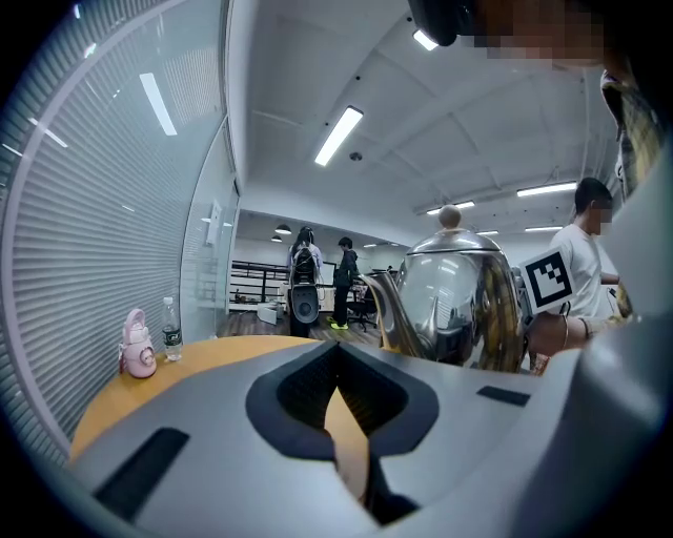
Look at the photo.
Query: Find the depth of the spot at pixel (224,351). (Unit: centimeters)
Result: Measured from the camera, the spot at pixel (224,351) is 54.3 cm away.
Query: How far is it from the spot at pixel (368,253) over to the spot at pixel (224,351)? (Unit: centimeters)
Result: The distance separating the spot at pixel (368,253) and the spot at pixel (224,351) is roughly 604.9 cm.
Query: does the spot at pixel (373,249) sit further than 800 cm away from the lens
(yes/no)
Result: no
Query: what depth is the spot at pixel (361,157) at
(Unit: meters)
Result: Measured from the camera, the spot at pixel (361,157) is 2.073 m away.
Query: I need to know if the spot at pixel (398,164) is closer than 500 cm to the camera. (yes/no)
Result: yes
